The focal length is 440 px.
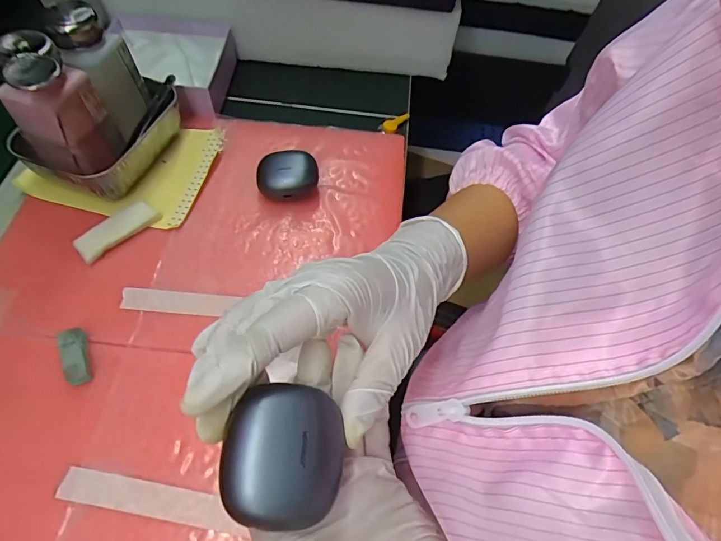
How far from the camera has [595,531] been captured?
0.521 ft

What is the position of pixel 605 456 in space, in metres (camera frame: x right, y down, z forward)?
(0.092, 0.070, 0.166)

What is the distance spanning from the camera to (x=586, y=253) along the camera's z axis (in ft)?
0.663

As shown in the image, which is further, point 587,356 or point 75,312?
point 75,312

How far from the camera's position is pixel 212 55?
0.514 m

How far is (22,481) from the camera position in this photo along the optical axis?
0.939ft

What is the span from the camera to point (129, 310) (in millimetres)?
355

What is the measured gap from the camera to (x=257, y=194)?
427 millimetres

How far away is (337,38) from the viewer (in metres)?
0.511

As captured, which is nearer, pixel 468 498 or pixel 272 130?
pixel 468 498

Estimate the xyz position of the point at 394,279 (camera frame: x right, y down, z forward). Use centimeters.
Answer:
(1.8, 0.4, 22.5)

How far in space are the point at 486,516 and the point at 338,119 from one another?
0.438 metres

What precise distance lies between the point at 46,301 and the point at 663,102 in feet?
1.391

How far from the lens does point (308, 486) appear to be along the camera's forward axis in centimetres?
18.0

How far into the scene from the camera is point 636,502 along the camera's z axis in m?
0.159

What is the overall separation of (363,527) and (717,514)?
0.130m

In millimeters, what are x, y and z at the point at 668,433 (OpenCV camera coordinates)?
(117, 62, 168)

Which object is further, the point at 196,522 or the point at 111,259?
the point at 111,259

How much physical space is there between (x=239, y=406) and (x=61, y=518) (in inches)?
7.42

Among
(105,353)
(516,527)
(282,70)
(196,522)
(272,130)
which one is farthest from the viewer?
(282,70)

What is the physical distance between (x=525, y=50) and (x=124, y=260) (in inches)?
51.09

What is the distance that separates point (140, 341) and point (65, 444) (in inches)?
3.24

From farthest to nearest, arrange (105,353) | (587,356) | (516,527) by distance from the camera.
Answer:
(105,353) → (587,356) → (516,527)
